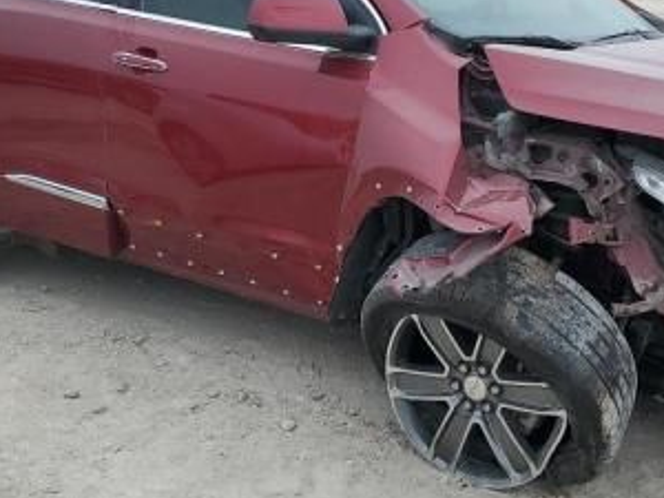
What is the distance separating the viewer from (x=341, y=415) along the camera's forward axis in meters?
3.89

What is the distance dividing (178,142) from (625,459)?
1.84m

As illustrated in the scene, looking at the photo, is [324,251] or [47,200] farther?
[47,200]

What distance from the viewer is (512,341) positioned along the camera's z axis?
10.4 ft

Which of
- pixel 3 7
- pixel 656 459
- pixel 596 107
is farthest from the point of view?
pixel 3 7

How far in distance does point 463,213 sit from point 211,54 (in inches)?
45.0

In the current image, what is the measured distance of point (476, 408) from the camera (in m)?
3.41

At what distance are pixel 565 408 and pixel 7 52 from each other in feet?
8.46

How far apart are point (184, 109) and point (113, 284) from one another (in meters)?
1.47

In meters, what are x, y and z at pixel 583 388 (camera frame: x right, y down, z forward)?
(0.70, 0.39, 3.10)

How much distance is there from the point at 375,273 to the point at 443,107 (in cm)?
70

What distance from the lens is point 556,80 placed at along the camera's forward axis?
10.3 ft

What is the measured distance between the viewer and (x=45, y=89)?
4300 millimetres

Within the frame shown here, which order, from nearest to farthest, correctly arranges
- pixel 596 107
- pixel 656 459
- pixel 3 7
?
1. pixel 596 107
2. pixel 656 459
3. pixel 3 7

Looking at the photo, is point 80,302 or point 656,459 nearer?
point 656,459

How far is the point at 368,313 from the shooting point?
3.51m

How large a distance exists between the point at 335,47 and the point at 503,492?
1449 millimetres

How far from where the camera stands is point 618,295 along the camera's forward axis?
3.47 m

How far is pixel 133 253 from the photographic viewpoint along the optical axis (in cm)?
428

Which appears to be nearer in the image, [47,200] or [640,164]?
[640,164]

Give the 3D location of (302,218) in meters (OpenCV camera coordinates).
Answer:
(-0.10, -0.10, 3.67)

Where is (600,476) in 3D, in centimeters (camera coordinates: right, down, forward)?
(84, 71, 351)

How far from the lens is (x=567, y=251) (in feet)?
11.3
